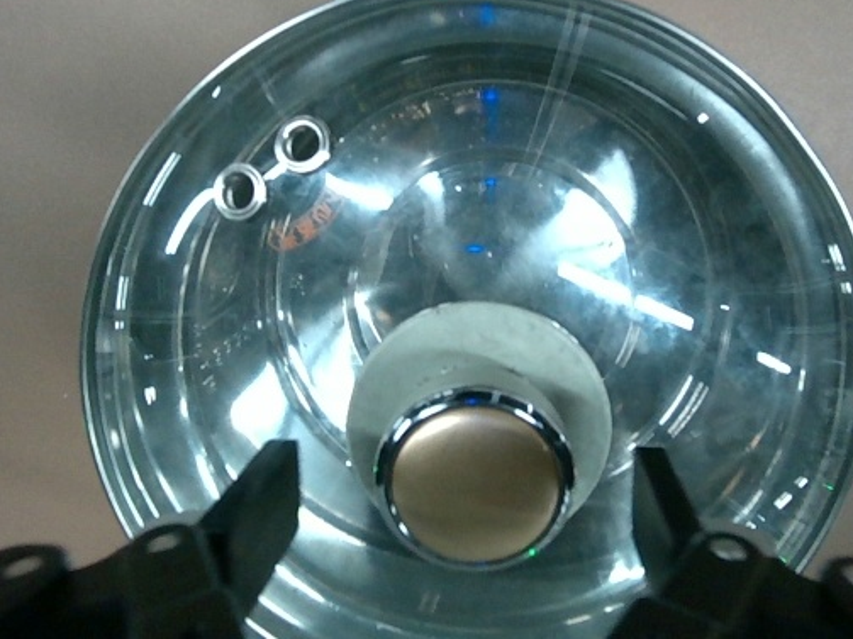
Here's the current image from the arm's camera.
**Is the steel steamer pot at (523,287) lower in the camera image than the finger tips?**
No

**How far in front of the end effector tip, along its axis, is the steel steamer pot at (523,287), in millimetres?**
59 mm

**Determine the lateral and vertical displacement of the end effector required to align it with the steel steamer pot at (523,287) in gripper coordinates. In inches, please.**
Right: 0.6 in and up: 1.6 in

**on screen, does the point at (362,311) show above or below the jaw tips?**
Above

